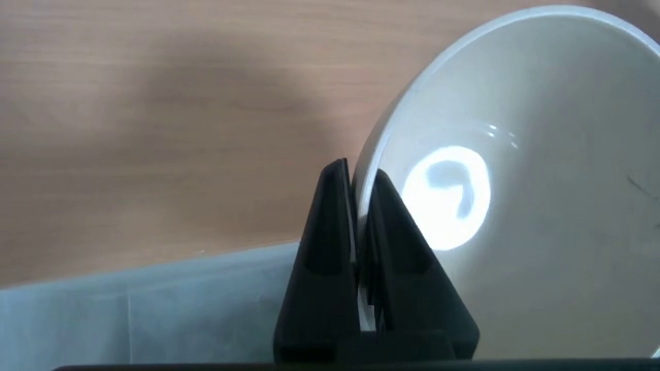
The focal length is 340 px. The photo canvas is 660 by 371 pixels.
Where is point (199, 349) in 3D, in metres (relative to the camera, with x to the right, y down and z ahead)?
(-0.336, 0.415, 0.865)

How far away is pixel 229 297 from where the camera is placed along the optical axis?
0.911 m

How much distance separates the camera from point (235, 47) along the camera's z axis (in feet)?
0.944

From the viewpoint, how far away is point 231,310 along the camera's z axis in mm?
906

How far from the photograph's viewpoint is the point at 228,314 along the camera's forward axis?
0.901 meters

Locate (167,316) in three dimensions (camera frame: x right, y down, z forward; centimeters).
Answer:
(-41.4, 32.7, 85.6)

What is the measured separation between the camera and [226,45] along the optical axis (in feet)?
0.938

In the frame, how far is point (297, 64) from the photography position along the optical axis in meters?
0.302

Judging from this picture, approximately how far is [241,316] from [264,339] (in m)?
0.088

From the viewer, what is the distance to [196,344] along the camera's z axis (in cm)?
86.5

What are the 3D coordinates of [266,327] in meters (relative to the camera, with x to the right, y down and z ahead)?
(-0.172, 0.378, 0.922)

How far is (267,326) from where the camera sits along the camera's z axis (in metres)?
0.923

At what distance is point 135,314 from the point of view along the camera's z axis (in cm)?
83.4
